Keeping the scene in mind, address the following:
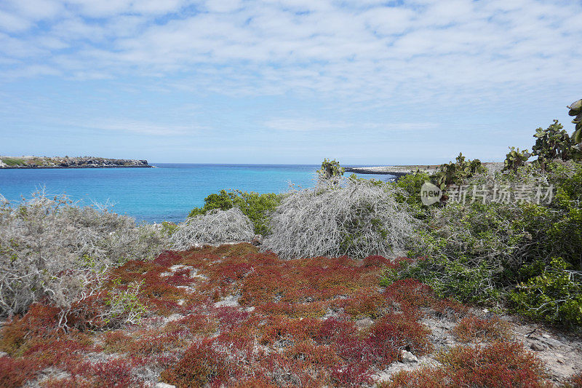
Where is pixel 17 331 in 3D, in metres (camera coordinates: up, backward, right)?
(-2.33, -4.89, -4.65)

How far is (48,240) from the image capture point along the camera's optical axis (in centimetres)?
606

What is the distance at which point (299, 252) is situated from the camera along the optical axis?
11.5 meters

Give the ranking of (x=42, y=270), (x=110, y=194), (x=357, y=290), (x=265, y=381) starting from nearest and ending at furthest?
(x=265, y=381), (x=42, y=270), (x=357, y=290), (x=110, y=194)

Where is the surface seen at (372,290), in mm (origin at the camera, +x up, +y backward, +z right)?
(-2488, -7418, 2086)

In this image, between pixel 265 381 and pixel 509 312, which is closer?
pixel 265 381

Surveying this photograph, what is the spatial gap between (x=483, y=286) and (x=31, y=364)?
27.0ft

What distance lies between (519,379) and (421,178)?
12479 mm

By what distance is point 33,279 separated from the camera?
584cm

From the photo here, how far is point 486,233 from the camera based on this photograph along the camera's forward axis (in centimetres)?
652

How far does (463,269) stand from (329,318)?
10.2 ft

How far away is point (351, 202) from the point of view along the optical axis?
11445 millimetres

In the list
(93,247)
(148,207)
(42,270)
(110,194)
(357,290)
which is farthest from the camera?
(110,194)

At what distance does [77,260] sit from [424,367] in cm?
769

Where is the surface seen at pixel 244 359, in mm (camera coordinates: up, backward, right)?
(-2670, -4664, -759)

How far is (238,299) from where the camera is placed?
24.6 feet

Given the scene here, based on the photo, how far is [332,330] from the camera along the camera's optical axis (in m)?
5.39

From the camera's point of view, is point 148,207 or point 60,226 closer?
point 60,226

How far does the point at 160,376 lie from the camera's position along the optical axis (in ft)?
13.9

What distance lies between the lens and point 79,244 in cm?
1007

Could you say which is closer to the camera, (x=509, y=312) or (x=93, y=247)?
(x=509, y=312)

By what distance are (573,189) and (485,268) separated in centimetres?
254

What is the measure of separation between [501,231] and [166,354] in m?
7.69
